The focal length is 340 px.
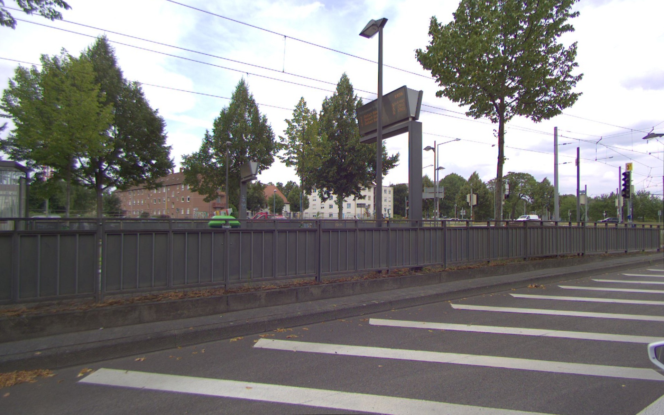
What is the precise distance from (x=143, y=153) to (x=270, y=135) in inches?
414

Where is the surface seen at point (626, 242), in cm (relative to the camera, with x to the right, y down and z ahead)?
(980, 105, 1142)

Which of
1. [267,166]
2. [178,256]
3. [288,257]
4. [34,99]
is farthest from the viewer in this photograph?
[267,166]

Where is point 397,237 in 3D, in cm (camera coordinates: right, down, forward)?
(116, 48, 626)

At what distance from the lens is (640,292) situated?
21.2 feet

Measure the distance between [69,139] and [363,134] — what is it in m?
12.7

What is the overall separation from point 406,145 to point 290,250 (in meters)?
3.11

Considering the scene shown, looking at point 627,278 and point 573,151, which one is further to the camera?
point 573,151

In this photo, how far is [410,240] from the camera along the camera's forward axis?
6444mm

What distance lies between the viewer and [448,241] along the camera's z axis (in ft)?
22.8

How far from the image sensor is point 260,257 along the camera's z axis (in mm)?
4881

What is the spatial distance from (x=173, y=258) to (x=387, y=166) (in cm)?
3284

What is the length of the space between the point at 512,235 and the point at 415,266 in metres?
3.09

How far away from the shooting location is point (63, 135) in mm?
12653

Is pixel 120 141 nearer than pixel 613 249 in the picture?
No

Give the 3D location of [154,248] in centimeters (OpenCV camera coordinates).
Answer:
(-223, 45, 421)

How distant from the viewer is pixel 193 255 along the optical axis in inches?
175

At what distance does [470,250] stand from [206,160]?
975 inches

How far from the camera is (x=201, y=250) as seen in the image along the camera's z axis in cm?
448

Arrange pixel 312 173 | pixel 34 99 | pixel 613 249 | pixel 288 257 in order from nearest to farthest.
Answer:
pixel 288 257
pixel 613 249
pixel 34 99
pixel 312 173

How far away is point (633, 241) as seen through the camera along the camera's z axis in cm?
1170

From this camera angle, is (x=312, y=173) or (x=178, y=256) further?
(x=312, y=173)

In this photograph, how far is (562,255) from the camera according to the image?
900 centimetres
